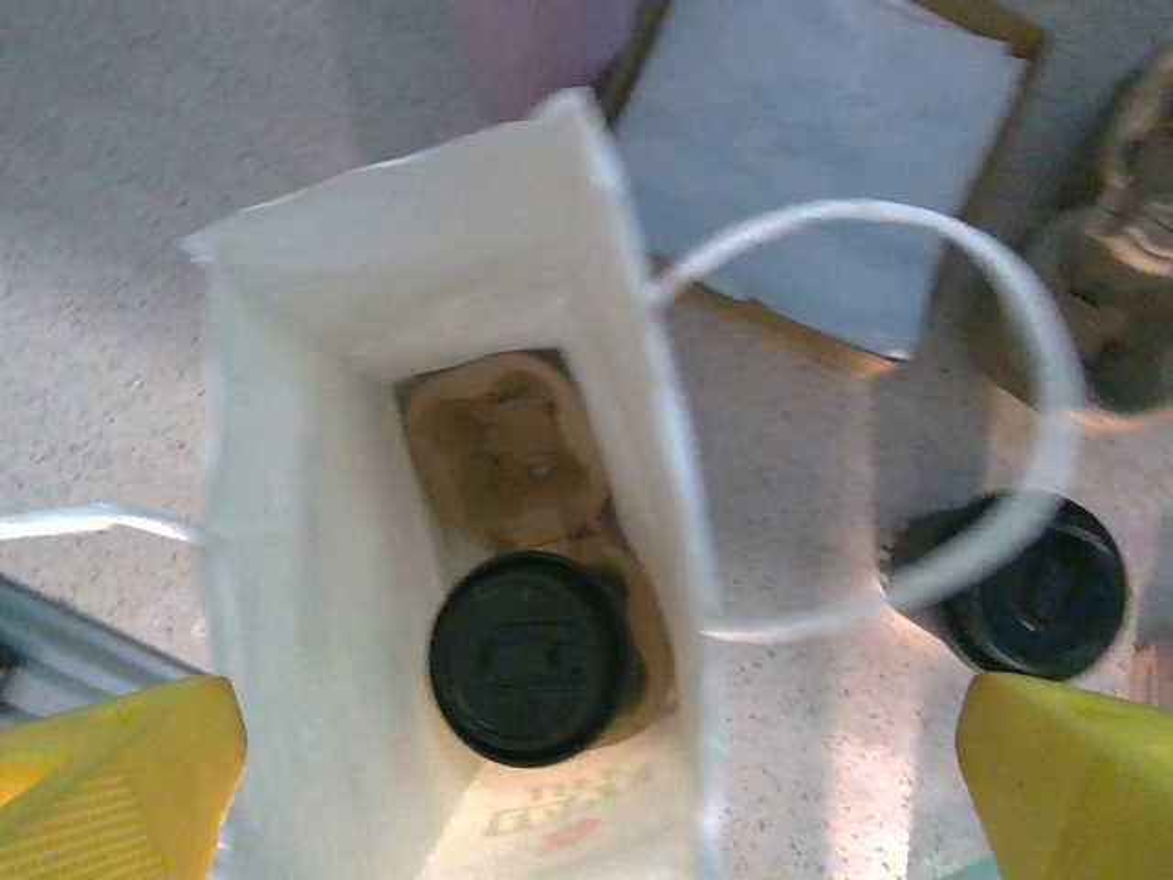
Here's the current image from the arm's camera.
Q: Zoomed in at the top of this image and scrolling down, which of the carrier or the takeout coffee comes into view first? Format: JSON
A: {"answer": "the carrier"}
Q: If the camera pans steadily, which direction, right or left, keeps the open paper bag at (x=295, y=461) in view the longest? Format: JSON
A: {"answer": "left"}
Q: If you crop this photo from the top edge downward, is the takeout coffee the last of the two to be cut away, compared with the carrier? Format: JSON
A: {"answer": "yes"}
